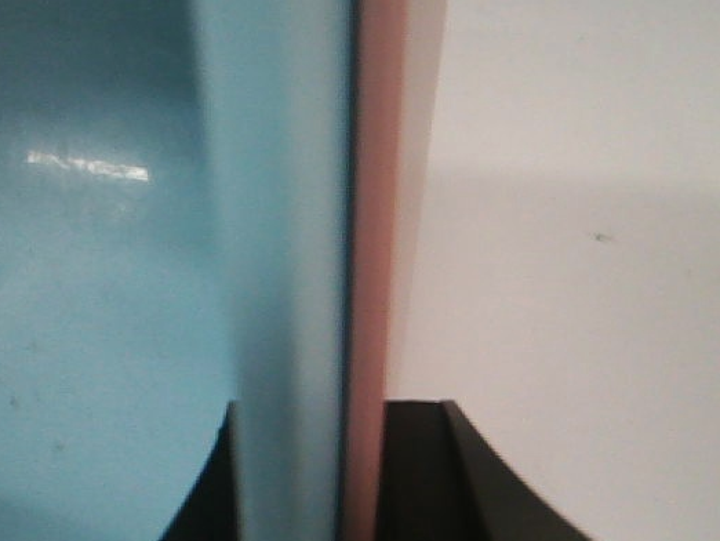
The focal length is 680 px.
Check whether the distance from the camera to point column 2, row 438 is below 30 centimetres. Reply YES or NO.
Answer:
YES.
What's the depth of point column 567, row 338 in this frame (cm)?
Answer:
Approx. 28.1 centimetres.
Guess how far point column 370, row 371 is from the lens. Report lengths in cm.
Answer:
Approx. 12.8 centimetres.
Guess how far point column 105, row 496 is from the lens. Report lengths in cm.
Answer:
Approx. 21.0 centimetres.
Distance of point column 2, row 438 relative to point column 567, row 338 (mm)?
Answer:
Approx. 208 millimetres.
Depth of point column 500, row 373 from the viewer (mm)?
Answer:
Approx. 283 millimetres.
